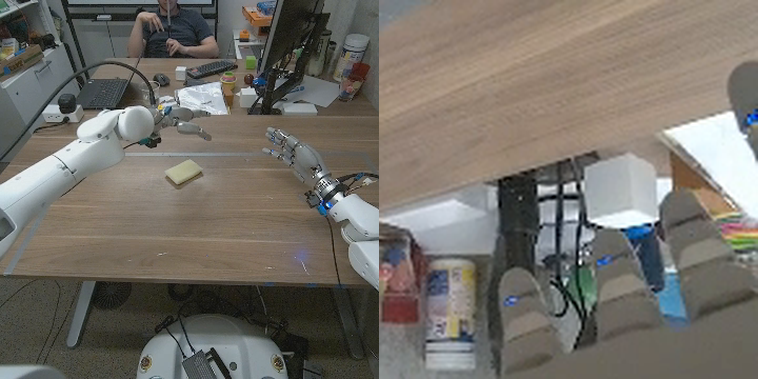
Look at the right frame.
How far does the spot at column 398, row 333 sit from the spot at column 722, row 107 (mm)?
891 mm.
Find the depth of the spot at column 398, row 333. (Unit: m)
1.157 m.
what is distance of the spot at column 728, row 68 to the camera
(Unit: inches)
16.7 in.
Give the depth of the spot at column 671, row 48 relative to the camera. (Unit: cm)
39.1 cm.
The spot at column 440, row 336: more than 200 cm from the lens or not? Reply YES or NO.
NO.
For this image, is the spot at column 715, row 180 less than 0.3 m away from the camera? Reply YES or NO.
NO.
